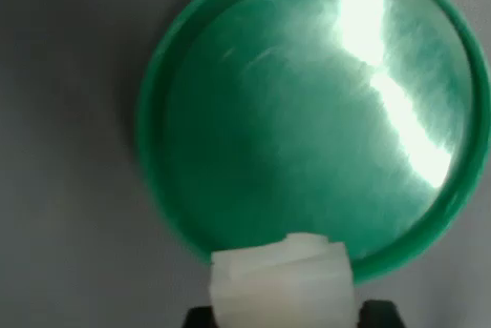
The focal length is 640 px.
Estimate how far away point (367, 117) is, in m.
0.151
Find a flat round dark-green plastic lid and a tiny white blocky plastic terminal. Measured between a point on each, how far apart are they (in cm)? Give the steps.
Flat round dark-green plastic lid: at (312, 110), depth ≈ 14.9 cm
Tiny white blocky plastic terminal: at (284, 318), depth ≈ 11.9 cm
Offset in the image plane ≈ 4.2 cm
Depth offset = 14.9 − 11.9 = 3.0 cm
Total distance = √(offset in the image plane² + depth offset²) = √(4.2² + 3.0²) = 5.2 cm
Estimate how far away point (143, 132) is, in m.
0.147
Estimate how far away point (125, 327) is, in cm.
16.8
